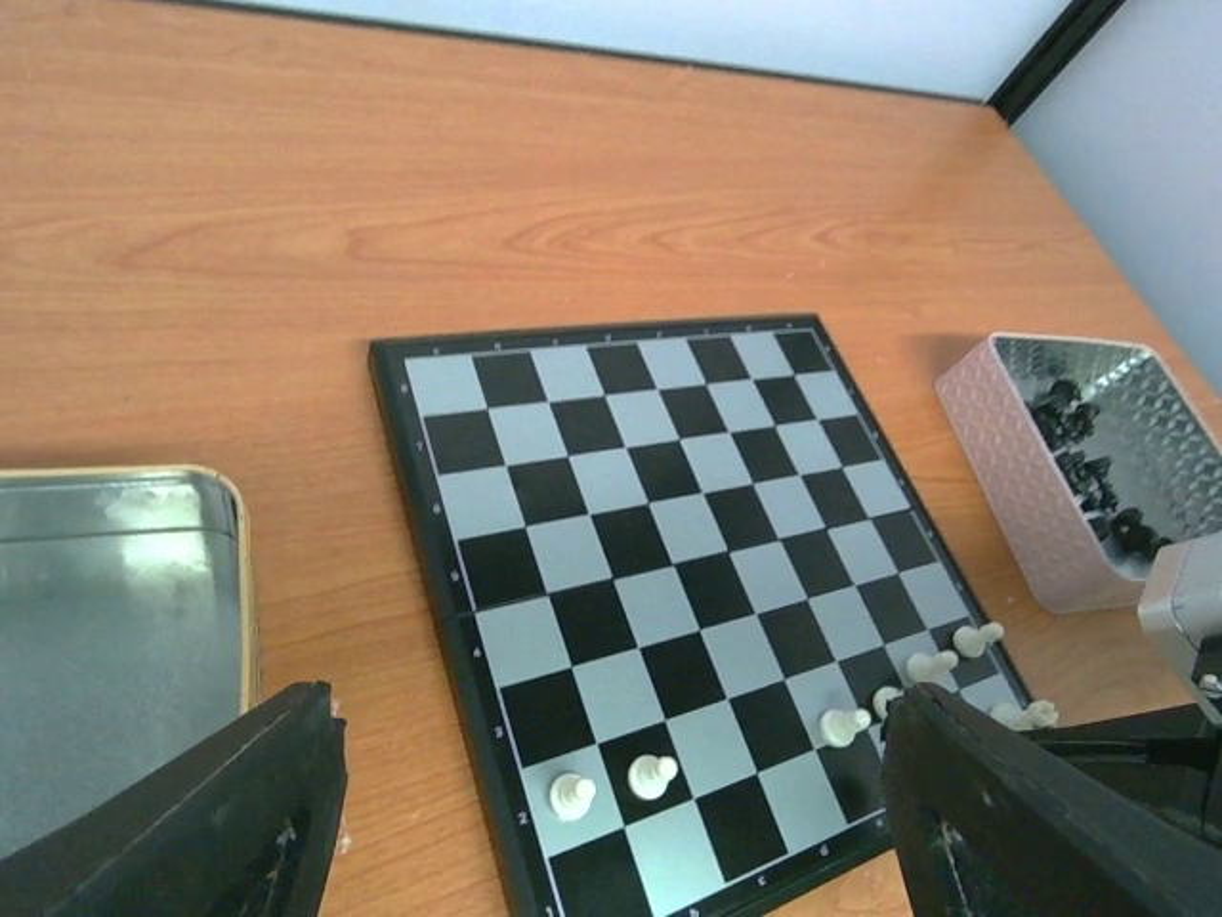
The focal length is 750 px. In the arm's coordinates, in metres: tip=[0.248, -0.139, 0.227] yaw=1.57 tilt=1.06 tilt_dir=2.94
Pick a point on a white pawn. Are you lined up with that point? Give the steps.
White pawn: at (569, 793)
Where the gripper would land, going straight down: (410, 875)
Gap right in the picture ≈ 0.051 m
Gap up in the picture ≈ 0.027 m
Picture right, in the arm's axes = (cos(yaw), sin(yaw)) = (cos(1.57), sin(1.57)) = (0.001, 1.000)
Picture up, in the arm's axes = (-sin(yaw), cos(yaw)) = (-1.000, 0.001)
Move = gap right · picture right + gap up · picture up = 0.051 · (0.001, 1.000) + 0.027 · (-1.000, 0.001) = (-0.027, 0.051) m
Goal = tip + move = (0.248, -0.139) + (-0.027, 0.051) = (0.221, -0.088) m
Length of the move = √((-0.027)² + 0.051²) = 0.058 m
Lined up (within 0.02 m)? 0.058 ≥ 0.02, so no
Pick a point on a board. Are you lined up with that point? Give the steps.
Board: at (680, 549)
Where the gripper would land, going straight down: (410, 875)
Gap right in the picture ≈ 0.103 m
Gap up in the picture ≈ 0.139 m
Picture right, in the arm's axes = (cos(yaw), sin(yaw)) = (cos(1.57), sin(1.57)) = (0.001, 1.000)
Picture up, in the arm's axes = (-sin(yaw), cos(yaw)) = (-1.000, 0.001)
Move = gap right · picture right + gap up · picture up = 0.103 · (0.001, 1.000) + 0.139 · (-1.000, 0.001) = (-0.139, 0.103) m
Goal = tip + move = (0.248, -0.139) + (-0.139, 0.103) = (0.109, -0.036) m
Length of the move = √((-0.139)² + 0.103²) = 0.173 m
Lined up (within 0.02 m)? 0.173 ≥ 0.02, so no
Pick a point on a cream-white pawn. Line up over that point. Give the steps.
Cream-white pawn: at (969, 640)
Where the gripper would land, going straight down: (410, 875)
Gap right in the picture ≈ 0.259 m
Gap up in the picture ≈ 0.111 m
Picture right, in the arm's axes = (cos(yaw), sin(yaw)) = (cos(1.57), sin(1.57)) = (0.001, 1.000)
Picture up, in the arm's axes = (-sin(yaw), cos(yaw)) = (-1.000, 0.001)
Move = gap right · picture right + gap up · picture up = 0.259 · (0.001, 1.000) + 0.111 · (-1.000, 0.001) = (-0.111, 0.259) m
Goal = tip + move = (0.248, -0.139) + (-0.111, 0.259) = (0.137, 0.120) m
Length of the move = √((-0.111)² + 0.259²) = 0.282 m
Lined up already (within 0.02 m)? 0.282 ≥ 0.02, so no
